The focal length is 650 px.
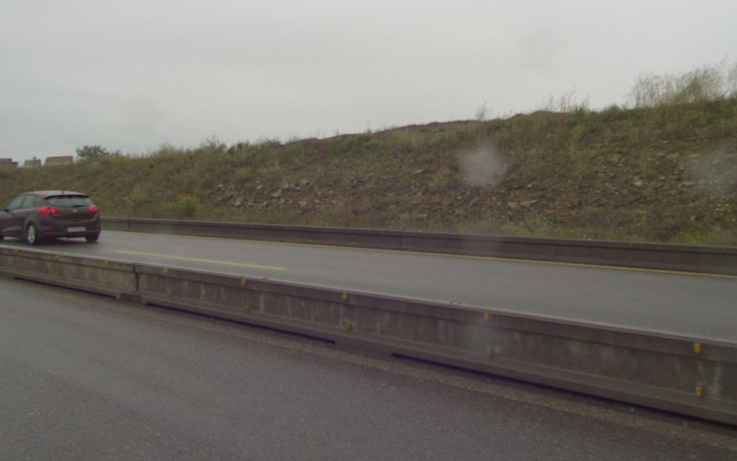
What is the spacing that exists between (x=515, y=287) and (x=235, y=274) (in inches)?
190

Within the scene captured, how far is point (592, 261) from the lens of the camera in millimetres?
12236

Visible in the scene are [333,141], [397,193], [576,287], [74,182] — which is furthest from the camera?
[74,182]

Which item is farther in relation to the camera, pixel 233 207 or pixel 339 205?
pixel 233 207

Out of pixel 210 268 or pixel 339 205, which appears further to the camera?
pixel 339 205

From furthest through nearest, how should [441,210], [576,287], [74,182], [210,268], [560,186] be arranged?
[74,182]
[441,210]
[560,186]
[210,268]
[576,287]

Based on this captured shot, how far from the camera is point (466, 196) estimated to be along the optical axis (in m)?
23.3

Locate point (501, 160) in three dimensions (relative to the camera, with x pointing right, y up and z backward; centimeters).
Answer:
(497, 256, -2428)

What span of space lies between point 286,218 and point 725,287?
60.6ft

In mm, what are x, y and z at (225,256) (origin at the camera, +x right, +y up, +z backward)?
(-3213, -567, -14626)

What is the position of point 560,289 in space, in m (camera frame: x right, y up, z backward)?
(2.70, -0.80, -9.35)

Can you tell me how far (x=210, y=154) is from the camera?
38.5 metres

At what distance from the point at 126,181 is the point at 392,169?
19.4 metres

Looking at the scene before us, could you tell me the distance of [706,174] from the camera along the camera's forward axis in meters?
19.0

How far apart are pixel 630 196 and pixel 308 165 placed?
52.9ft

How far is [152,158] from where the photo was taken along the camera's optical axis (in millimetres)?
42108

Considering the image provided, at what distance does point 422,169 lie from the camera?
26.3 m

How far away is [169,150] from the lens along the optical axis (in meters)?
40.2

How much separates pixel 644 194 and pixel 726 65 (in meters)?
6.25

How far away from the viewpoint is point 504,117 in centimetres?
2725

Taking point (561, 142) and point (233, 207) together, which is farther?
point (233, 207)

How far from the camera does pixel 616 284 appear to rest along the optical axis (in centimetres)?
986

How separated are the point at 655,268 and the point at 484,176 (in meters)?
12.8
